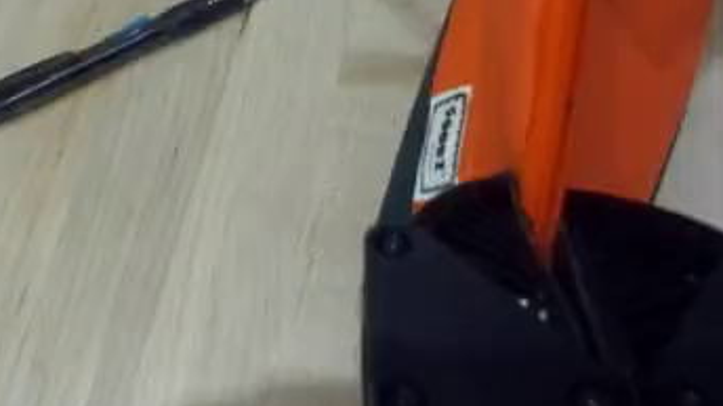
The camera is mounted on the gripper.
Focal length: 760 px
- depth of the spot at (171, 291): 27.8 cm
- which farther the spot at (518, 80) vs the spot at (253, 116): the spot at (253, 116)
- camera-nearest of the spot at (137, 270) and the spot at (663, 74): the spot at (663, 74)
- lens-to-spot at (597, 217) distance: 16.4 cm
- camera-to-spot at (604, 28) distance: 21.9 cm
